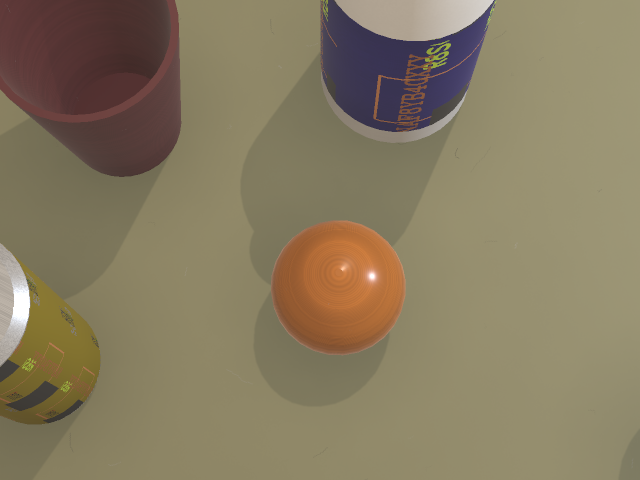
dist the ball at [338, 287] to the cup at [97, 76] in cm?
16.2
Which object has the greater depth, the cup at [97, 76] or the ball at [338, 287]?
cup
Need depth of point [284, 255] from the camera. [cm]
47.6
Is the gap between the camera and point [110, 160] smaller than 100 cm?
Yes.
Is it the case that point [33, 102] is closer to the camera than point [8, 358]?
No.
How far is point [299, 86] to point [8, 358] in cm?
21.5
